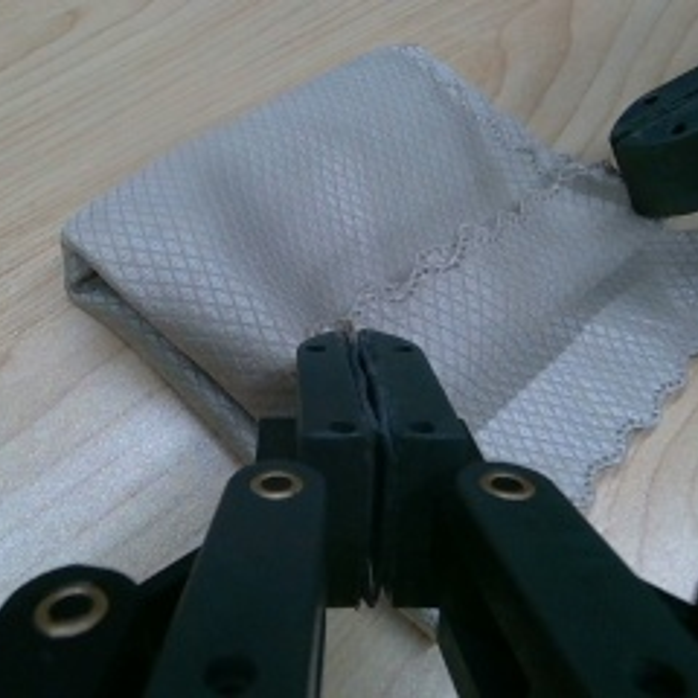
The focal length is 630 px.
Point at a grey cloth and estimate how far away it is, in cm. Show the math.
Position in the image: (373, 210)
Edge pixels: (182, 148), (623, 447)
Apparent size = √((623 − 182)² + (447 − 148)²) = 533 px
Physical size ≈ 11.0 cm
Distance = focal length × physical size / apparent size = 630 × 11.0 / 533 = 13.0 cm
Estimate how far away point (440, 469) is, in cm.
7.7
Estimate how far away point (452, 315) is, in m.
0.119
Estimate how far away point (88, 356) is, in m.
0.139
